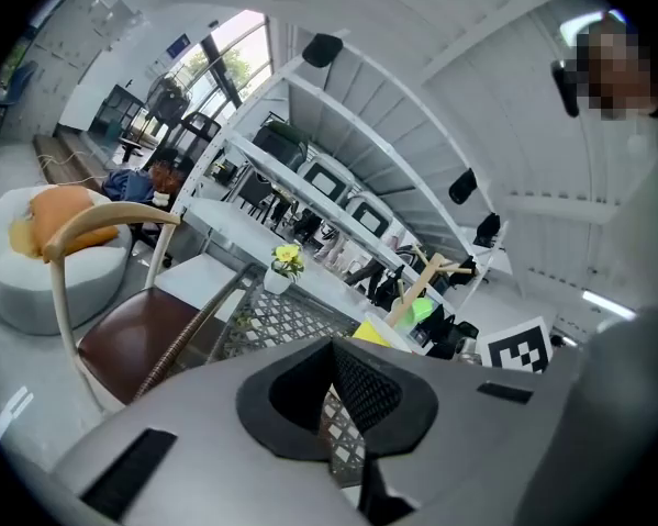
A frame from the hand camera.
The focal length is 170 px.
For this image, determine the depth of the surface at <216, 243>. 124.4 cm
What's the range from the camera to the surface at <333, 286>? 111.7 cm
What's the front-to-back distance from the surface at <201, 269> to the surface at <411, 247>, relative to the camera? 19.0 cm
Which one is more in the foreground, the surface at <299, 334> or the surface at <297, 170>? The surface at <299, 334>
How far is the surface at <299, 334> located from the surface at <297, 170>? 84.7 cm
